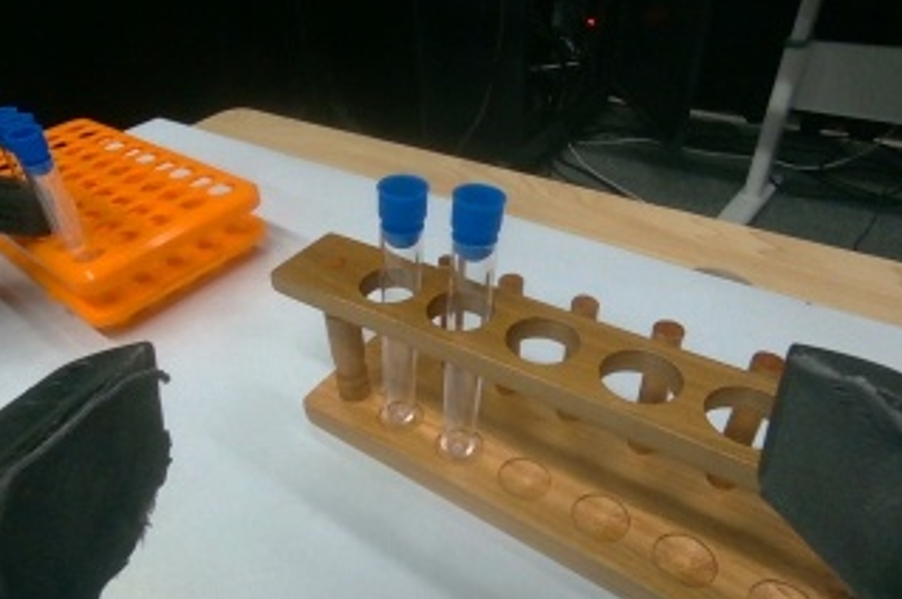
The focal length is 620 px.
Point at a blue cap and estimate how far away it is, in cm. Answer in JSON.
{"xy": [400, 187], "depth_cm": 19.2}
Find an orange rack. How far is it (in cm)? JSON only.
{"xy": [171, 224], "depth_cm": 35.0}
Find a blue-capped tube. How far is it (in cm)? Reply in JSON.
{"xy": [479, 199], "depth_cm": 18.1}
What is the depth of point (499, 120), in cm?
164.2
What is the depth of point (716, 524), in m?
0.213
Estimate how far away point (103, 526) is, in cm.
7.2
